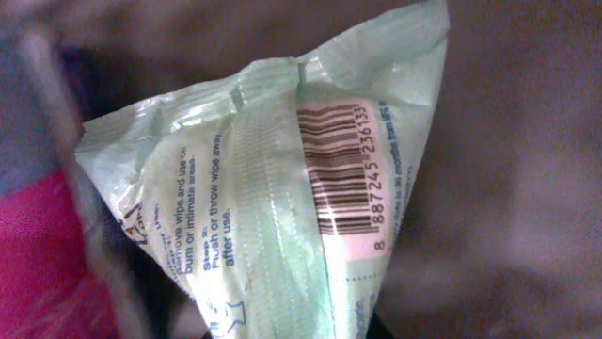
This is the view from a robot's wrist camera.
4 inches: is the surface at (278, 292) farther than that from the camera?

no

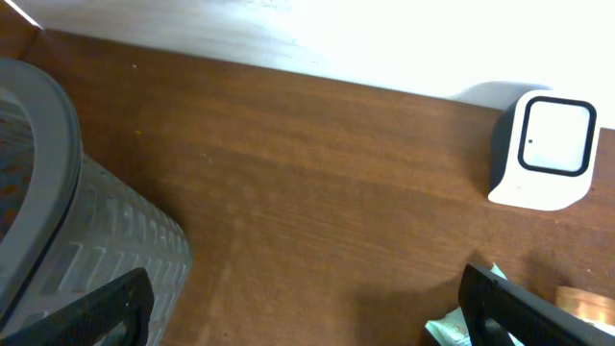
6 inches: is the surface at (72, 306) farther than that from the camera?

no

